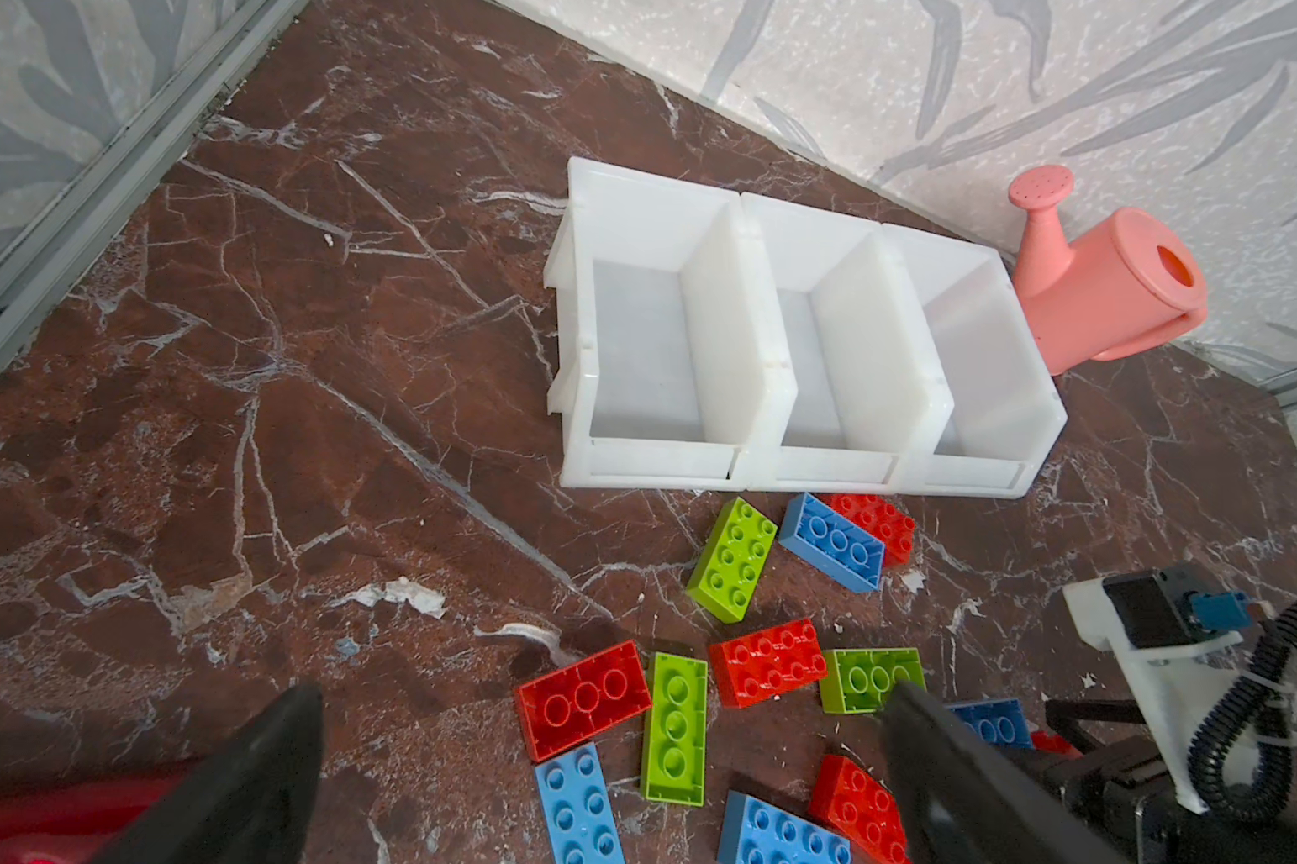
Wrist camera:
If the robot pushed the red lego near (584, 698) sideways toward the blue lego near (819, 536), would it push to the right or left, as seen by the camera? Right.
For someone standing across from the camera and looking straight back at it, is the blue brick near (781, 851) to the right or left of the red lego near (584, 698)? Left.
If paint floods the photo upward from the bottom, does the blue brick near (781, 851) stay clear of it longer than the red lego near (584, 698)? No.
